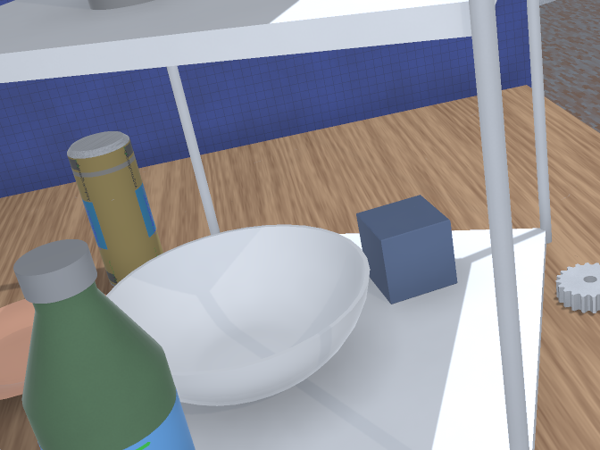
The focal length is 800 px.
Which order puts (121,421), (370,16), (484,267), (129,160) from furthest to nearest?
(129,160) → (484,267) → (121,421) → (370,16)

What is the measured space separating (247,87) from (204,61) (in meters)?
0.692

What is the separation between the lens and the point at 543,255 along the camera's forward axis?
24.36 inches

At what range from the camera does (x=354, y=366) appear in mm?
537

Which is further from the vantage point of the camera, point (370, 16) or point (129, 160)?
point (129, 160)

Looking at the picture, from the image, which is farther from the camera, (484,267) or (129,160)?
(129,160)

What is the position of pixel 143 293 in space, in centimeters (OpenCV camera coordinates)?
(-11.5, 5.0, 59.3)

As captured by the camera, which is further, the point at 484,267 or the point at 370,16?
the point at 484,267

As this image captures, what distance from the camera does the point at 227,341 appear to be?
1.928ft

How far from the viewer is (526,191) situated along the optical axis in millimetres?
754

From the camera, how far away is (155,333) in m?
0.583

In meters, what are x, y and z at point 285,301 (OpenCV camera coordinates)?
(-0.011, 0.058, 0.607)

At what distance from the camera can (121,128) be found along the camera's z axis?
3.290 feet

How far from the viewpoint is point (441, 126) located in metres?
0.953

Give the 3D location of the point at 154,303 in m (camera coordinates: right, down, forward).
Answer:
(-0.107, 0.058, 0.597)

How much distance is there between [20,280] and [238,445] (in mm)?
213

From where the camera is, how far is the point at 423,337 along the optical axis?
55.1cm

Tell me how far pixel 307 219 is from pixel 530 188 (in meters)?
0.218

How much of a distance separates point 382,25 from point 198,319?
1.189ft

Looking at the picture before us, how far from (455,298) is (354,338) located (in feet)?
0.276

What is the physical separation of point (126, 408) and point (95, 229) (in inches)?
15.33

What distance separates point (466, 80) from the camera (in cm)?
103.3

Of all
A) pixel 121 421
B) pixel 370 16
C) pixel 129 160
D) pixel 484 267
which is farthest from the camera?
pixel 129 160
